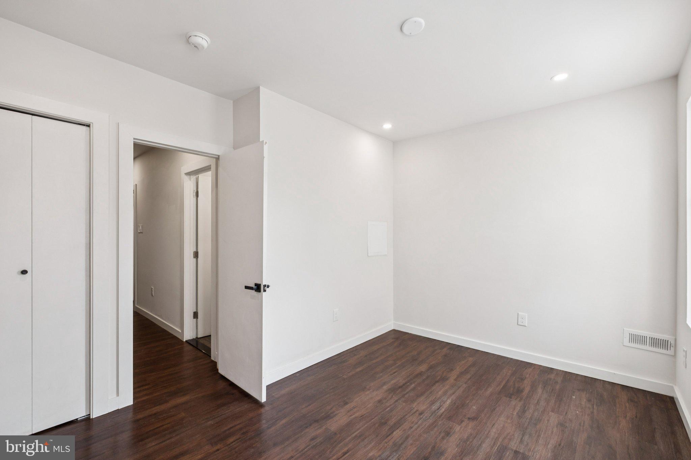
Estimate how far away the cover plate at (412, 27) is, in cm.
169.9
